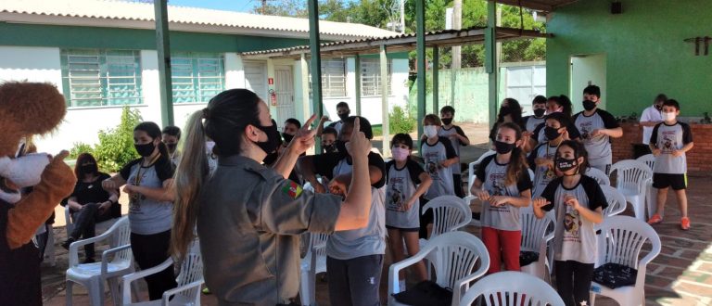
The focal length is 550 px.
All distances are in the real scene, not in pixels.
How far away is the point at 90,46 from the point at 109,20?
0.75m

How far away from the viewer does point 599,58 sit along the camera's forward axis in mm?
12984

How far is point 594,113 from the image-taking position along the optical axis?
609 centimetres

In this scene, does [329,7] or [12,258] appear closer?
[12,258]

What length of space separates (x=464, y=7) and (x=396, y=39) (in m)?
19.6

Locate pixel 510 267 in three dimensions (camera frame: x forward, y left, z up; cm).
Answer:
(378, -106, -79)

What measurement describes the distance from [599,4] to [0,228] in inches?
462

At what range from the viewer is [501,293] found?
287 centimetres

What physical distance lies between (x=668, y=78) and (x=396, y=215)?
8.60 metres

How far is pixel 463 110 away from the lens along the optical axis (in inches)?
896

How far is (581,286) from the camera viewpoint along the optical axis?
3.43m

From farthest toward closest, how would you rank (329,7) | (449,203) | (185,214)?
(329,7) > (449,203) > (185,214)

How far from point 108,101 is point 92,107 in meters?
0.41

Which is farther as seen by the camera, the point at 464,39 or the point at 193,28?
the point at 193,28

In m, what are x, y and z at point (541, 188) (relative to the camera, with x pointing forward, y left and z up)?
(5.11, -1.73, -0.33)

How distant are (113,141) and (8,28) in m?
3.07

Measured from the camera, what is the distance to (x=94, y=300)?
13.4 ft

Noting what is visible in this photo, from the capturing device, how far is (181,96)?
576 inches

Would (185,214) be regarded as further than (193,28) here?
No

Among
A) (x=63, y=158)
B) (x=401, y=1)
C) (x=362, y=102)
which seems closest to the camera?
(x=63, y=158)

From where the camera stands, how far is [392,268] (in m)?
3.42

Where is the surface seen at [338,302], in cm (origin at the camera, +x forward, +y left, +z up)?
(320, 10, -87)

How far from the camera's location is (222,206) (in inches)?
65.2
